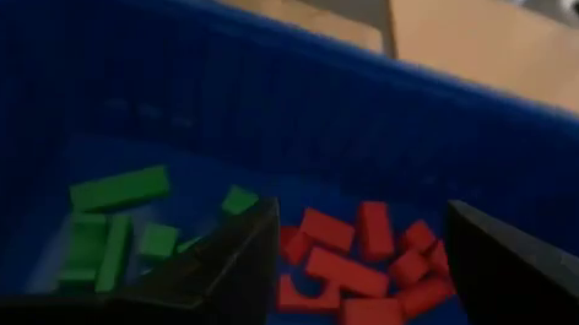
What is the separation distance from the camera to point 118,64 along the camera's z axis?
1.232 ft

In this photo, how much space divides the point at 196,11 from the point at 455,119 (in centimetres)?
25.9

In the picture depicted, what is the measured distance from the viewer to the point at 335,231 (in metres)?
0.452

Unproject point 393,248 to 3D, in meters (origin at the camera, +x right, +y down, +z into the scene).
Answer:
(0.119, 0.098, 0.451)

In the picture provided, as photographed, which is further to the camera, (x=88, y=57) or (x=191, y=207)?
(x=191, y=207)

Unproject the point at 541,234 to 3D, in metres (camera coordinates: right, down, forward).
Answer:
(0.272, 0.078, 0.412)

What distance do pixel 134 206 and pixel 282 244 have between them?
0.161 meters

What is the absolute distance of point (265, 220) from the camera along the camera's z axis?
0.290 feet

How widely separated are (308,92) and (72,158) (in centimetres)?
26.7

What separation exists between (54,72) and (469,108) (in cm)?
38.5

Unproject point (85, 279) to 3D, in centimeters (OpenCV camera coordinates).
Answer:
(-17.5, 10.0, 35.9)

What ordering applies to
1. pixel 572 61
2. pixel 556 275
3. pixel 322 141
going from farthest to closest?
pixel 572 61
pixel 322 141
pixel 556 275

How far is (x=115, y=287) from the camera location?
0.364m

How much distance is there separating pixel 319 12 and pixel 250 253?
2.159 feet

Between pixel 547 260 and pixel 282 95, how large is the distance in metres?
0.326

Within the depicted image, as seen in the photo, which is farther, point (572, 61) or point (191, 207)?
point (572, 61)

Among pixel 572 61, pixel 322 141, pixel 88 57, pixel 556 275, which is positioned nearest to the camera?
pixel 556 275

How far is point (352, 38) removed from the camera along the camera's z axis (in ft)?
2.181

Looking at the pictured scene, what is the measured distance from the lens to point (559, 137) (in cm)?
38.1

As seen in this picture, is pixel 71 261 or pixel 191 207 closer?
pixel 71 261

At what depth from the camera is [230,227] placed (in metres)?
0.084

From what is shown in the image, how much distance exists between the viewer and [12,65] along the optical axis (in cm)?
32.0

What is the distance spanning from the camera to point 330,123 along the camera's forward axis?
0.403 m
